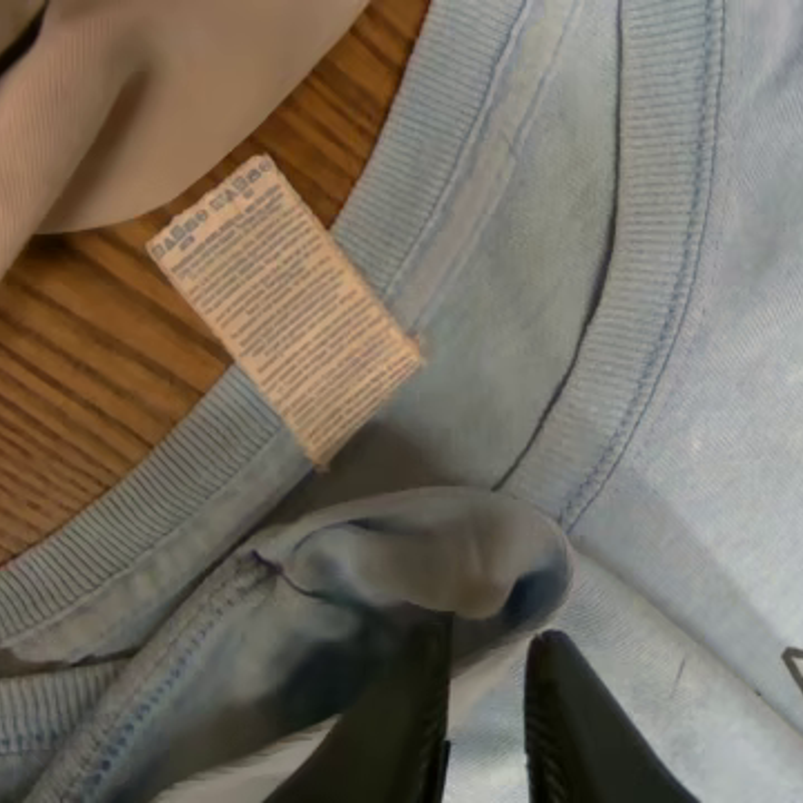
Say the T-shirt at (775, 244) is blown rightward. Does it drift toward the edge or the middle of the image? The edge.
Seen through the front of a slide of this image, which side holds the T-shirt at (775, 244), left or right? Right.
